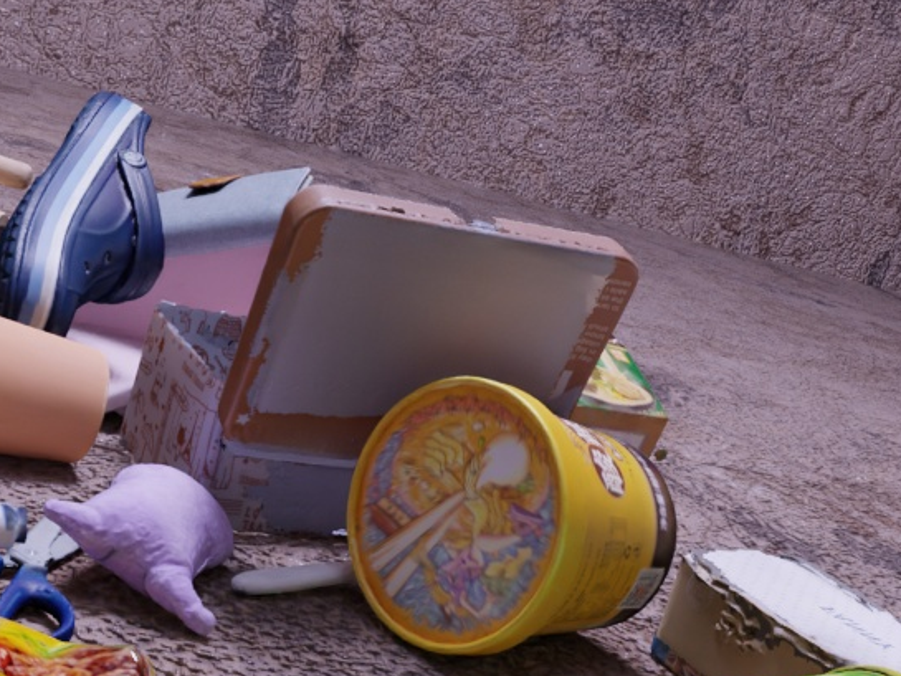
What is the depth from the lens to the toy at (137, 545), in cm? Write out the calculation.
Opposite edges: (46, 503), (214, 626)
Physical size across the view ~ 9.0 cm
Apparent size = sqrt((214 - 46)**2 + (626 - 503)**2) = 208 px
Focal length ~ 1520 px
Depth = focal length * physical size / apparent size = 1520 * 9.0 / 208 = 65.8 cm
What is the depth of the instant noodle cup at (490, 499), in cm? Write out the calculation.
Opposite edges: (347, 516), (675, 516)
Physical size across the view ~ 14.9 cm
Apparent size = 675 - 347 = 328 px
Depth = focal length * physical size / apparent size = 1520 * 14.9 / 328 = 69.0 cm
